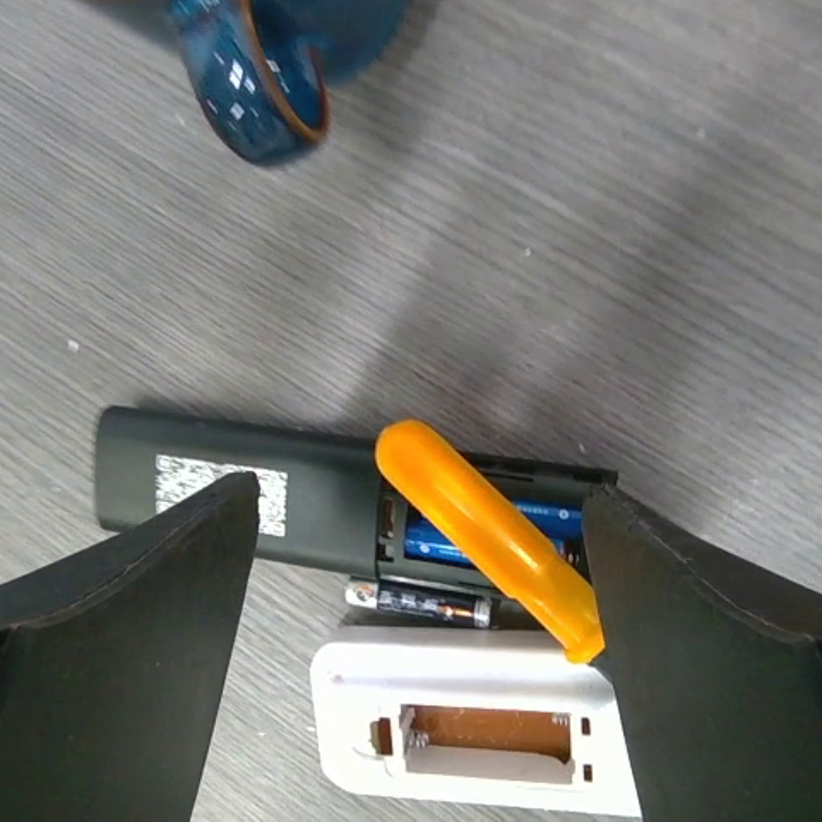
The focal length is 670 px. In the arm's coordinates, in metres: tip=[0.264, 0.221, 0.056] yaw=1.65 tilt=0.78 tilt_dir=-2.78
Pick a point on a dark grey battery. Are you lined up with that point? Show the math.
Dark grey battery: at (428, 605)
Spot straight below the gripper: (432, 479)
Offset right in the picture ≈ -0.006 m
Offset up in the picture ≈ -0.042 m
Picture right, in the arm's axes = (cos(yaw), sin(yaw)) = (cos(1.65), sin(1.65)) = (-0.079, 0.997)
Picture up, in the arm's axes = (-sin(yaw), cos(yaw)) = (-0.997, -0.079)
Move = offset right × picture right + offset up × picture up = -0.006 × (-0.079, 0.997) + (-0.042) × (-0.997, -0.079) = (0.042, -0.003) m
New position = tip + move = (0.264, 0.221) + (0.042, -0.003) = (0.306, 0.218) m
Length of the move = √(0.042² + (-0.003)²) = 0.042 m
Lined up (within 0.02 m)? 0.042 ≥ 0.02, so no
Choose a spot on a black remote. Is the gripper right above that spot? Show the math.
Black remote: at (329, 500)
Spot straight below the gripper: (432, 479)
Offset right in the picture ≈ -0.033 m
Offset up in the picture ≈ -0.011 m
Picture right, in the arm's axes = (cos(yaw), sin(yaw)) = (cos(1.65), sin(1.65)) = (-0.079, 0.997)
Picture up, in the arm's axes = (-sin(yaw), cos(yaw)) = (-0.997, -0.079)
Move = offset right × picture right + offset up × picture up = -0.033 × (-0.079, 0.997) + (-0.011) × (-0.997, -0.079) = (0.014, -0.032) m
New position = tip + move = (0.264, 0.221) + (0.014, -0.032) = (0.278, 0.189) m
Length of the move = √(0.014² + (-0.032)²) = 0.035 m
Lined up (within 0.02 m)? 0.035 ≥ 0.02, so no
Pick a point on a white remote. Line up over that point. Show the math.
White remote: at (480, 728)
Spot straight below the gripper: (432, 479)
Offset right in the picture ≈ 0.009 m
Offset up in the picture ≈ -0.076 m
Picture right, in the arm's axes = (cos(yaw), sin(yaw)) = (cos(1.65), sin(1.65)) = (-0.079, 0.997)
Picture up, in the arm's axes = (-sin(yaw), cos(yaw)) = (-0.997, -0.079)
Move = offset right × picture right + offset up × picture up = 0.009 × (-0.079, 0.997) + (-0.076) × (-0.997, -0.079) = (0.075, 0.015) m
New position = tip + move = (0.264, 0.221) + (0.075, 0.015) = (0.339, 0.236) m
Length of the move = √(0.075² + 0.015²) = 0.076 m
Lined up before moving (within 0.02 m)? 0.076 ≥ 0.02, so no
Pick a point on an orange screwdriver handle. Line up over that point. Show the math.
Orange screwdriver handle: at (488, 540)
Spot straight below the gripper: (432, 479)
Offset right in the picture ≈ 0.014 m
Offset up in the picture ≈ -0.013 m
Picture right, in the arm's axes = (cos(yaw), sin(yaw)) = (cos(1.65), sin(1.65)) = (-0.079, 0.997)
Picture up, in the arm's axes = (-sin(yaw), cos(yaw)) = (-0.997, -0.079)
Move = offset right × picture right + offset up × picture up = 0.014 × (-0.079, 0.997) + (-0.013) × (-0.997, -0.079) = (0.012, 0.015) m
New position = tip + move = (0.264, 0.221) + (0.012, 0.015) = (0.276, 0.236) m
Length of the move = √(0.012² + 0.015²) = 0.019 m
Lined up before moving (within 0.02 m)? 0.019 < 0.02, so yes
